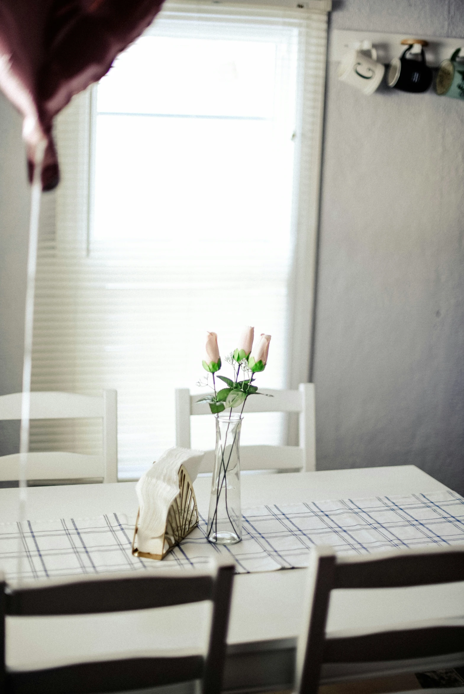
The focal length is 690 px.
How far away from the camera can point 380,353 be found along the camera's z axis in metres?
2.77

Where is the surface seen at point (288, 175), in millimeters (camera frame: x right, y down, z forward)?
(207, -631, 2551)

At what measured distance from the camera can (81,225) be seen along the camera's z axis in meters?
2.40

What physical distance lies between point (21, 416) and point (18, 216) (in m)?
0.88

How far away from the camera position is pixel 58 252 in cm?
241

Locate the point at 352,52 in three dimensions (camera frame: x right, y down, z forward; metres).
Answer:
(0.43, -1.04, 2.46)

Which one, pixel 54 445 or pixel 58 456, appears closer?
pixel 58 456

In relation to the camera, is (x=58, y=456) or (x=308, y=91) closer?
(x=58, y=456)

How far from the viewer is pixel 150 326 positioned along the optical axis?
2.53 m

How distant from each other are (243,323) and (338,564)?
1.83 m

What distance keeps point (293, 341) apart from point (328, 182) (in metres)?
0.61

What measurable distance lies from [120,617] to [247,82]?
6.53 feet

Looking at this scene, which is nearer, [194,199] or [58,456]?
[58,456]

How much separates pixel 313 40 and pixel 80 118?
0.88 metres

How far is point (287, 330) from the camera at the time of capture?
2.65 meters

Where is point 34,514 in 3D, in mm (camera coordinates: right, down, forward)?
(-398, 338, 1401)

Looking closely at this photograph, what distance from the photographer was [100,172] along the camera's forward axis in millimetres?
2406

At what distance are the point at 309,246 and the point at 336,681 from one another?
185 centimetres

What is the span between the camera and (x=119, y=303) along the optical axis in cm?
249

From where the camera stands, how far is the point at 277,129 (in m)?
2.51

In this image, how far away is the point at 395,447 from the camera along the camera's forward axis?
2.83m
